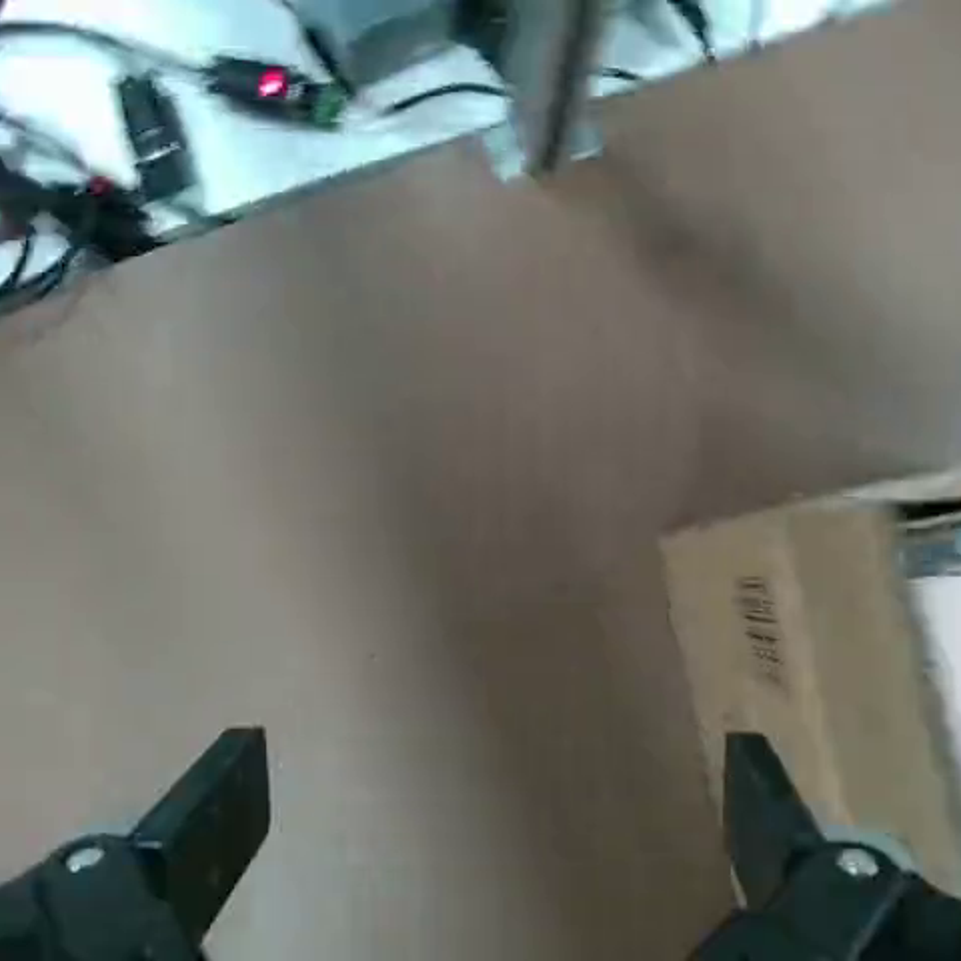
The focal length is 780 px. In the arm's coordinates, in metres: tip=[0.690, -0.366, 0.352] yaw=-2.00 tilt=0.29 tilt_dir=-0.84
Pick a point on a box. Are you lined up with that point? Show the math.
Box: at (793, 619)
Going straight down, the gripper lands at: (474, 642)
Gap right in the image: about 0.136 m
Gap up in the image: about 0.019 m
Image right, in the arm's axes = (cos(yaw), sin(yaw)) = (cos(-2.00), sin(-2.00)) = (-0.416, -0.909)
Image up, in the arm's axes = (-sin(yaw), cos(yaw)) = (0.909, -0.416)
Move = gap right * image right + gap up * image up = 0.136 * (-0.416, -0.909) + 0.019 * (0.909, -0.416) = (-0.039, -0.132) m
New position = tip + move = (0.690, -0.366) + (-0.039, -0.132) = (0.651, -0.498) m
Length of the move = sqrt((-0.039)^2 + (-0.132)^2) = 0.138 m
Lined up (within 0.02 m)? 0.138 >= 0.02, so no
